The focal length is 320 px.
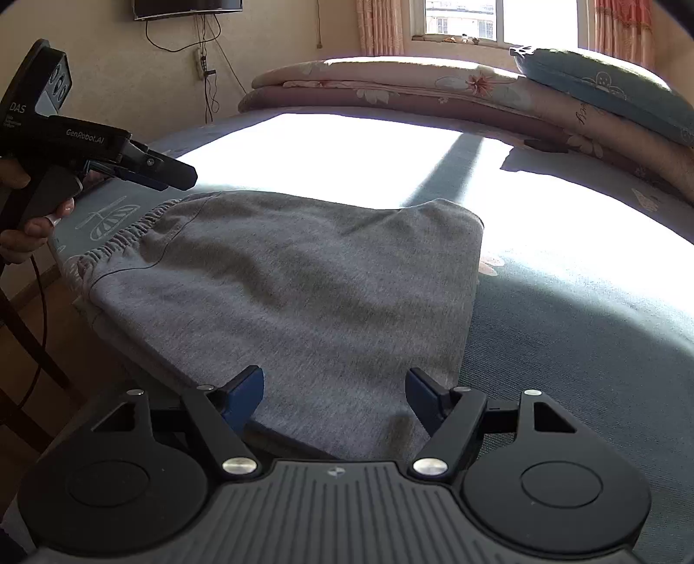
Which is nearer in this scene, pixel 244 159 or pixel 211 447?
pixel 211 447

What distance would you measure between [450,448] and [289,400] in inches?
4.28

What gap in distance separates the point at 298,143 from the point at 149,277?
0.491 metres

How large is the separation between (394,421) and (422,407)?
0.040 meters

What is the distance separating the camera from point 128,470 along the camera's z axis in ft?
0.154

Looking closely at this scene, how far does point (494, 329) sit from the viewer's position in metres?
0.214

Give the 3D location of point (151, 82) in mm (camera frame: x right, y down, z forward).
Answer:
(-990, -1148, 1214)

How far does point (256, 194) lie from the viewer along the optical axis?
31.4 centimetres

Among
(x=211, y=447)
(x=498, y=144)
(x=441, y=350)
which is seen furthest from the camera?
(x=498, y=144)

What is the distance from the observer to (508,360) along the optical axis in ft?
0.631

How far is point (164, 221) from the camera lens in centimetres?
28.5

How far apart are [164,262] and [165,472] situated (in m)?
0.241

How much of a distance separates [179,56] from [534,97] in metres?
1.747

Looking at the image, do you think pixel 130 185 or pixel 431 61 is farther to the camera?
pixel 431 61

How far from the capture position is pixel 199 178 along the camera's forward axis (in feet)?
1.650

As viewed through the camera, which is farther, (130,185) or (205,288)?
(130,185)

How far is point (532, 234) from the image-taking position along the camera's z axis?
0.312 m

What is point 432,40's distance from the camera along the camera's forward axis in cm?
188.1

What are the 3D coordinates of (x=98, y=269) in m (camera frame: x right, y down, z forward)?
(-0.205, -0.025, 0.221)

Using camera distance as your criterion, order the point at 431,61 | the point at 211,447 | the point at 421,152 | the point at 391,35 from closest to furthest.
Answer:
the point at 211,447 → the point at 421,152 → the point at 431,61 → the point at 391,35

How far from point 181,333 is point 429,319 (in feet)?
0.516

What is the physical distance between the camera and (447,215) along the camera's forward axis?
0.289 meters

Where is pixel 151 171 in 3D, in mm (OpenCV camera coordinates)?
(-111, -76, 159)
